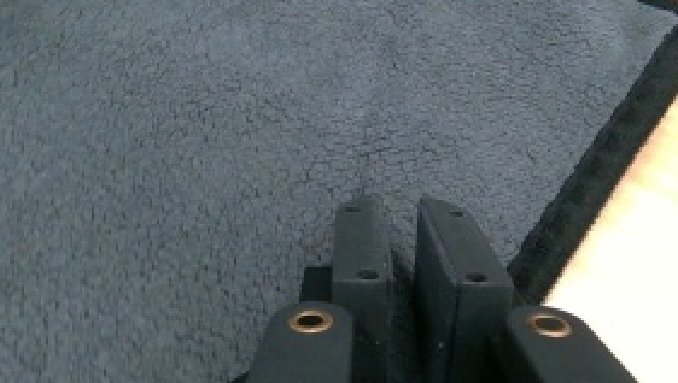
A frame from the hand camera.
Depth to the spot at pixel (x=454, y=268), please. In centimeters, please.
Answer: Estimated at 7.2 cm.
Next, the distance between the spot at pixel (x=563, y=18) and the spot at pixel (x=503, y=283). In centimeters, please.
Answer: 11.3 cm or so.
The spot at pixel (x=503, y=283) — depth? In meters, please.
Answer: The depth is 0.069 m.
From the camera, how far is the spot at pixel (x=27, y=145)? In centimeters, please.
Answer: Close to 10.7 cm.
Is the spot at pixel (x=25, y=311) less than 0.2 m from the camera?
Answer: Yes
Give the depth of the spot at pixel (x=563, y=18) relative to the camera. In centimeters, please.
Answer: Estimated at 15.3 cm.
